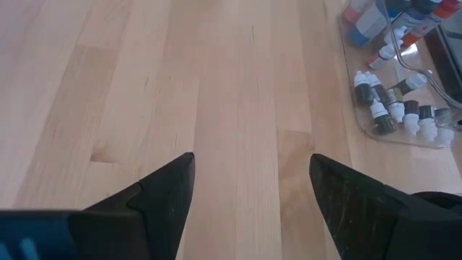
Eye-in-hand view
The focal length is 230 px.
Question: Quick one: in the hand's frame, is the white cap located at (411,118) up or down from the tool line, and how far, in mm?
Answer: Down: 35 mm.

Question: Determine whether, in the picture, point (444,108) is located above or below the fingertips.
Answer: Above.

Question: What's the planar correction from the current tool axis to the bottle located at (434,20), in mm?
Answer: Right: 276 mm, then up: 85 mm.

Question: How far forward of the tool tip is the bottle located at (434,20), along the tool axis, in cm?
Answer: Approximately 26.2 cm.

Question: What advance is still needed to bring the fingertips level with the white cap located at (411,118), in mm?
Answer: Approximately 189 mm.

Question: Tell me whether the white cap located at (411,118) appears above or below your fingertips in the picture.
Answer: Above.

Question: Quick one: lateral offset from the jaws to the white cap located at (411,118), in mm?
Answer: Right: 224 mm.

